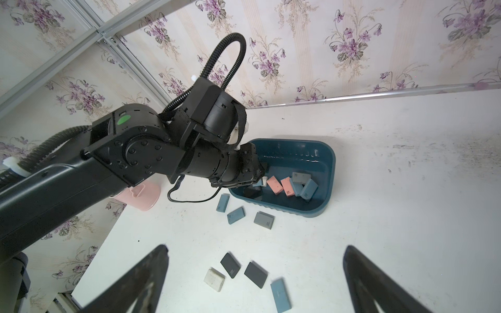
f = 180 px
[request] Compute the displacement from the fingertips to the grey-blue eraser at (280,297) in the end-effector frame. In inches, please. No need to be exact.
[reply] right by 2 inches, down by 11 inches and forward by 5 inches
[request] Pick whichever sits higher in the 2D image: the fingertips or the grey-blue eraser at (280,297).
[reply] the fingertips
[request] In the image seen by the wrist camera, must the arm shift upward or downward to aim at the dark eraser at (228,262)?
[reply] down
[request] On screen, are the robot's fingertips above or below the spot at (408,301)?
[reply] above
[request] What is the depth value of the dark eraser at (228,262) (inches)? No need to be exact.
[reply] approximately 16 inches
